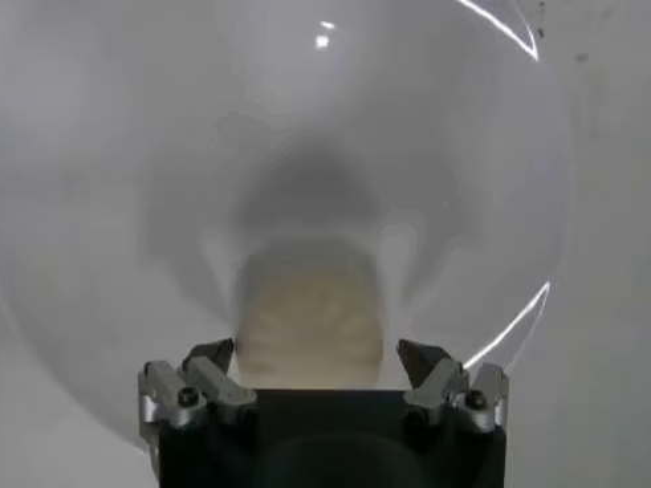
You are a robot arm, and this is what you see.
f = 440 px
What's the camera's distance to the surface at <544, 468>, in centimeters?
It's roughly 28.3 cm from the lens.
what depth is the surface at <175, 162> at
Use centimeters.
Roughly 23.8 cm.
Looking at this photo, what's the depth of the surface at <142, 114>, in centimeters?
Approximately 23.3 cm.
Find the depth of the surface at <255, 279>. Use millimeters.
Looks like 248 mm.
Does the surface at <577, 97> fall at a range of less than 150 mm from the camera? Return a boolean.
False
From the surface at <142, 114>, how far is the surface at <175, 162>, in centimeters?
Around 3.1 cm, point to point.
